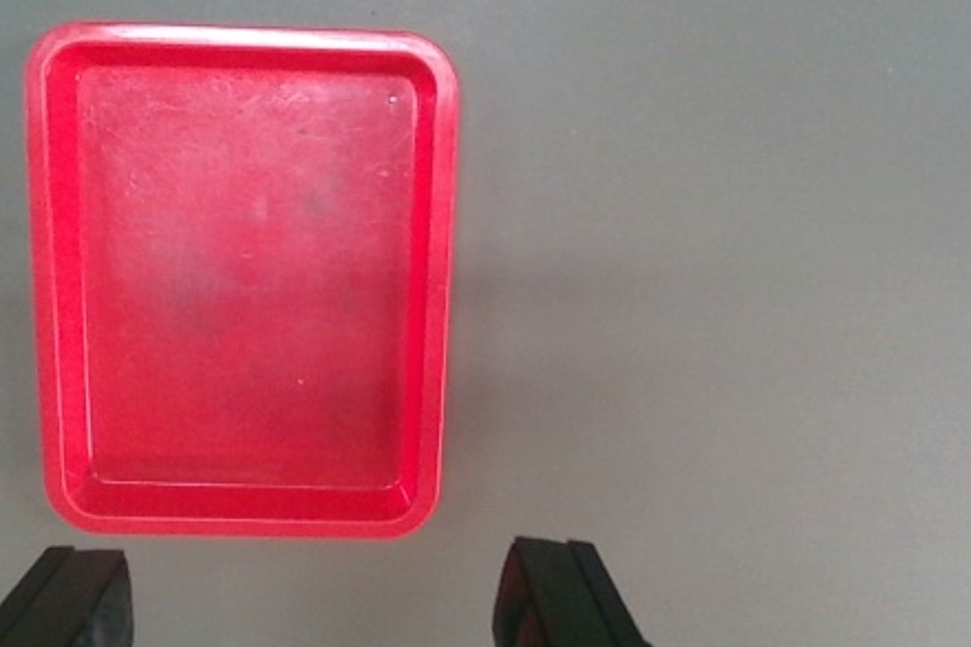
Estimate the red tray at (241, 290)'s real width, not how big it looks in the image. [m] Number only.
0.267
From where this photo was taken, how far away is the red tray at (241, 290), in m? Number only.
0.575
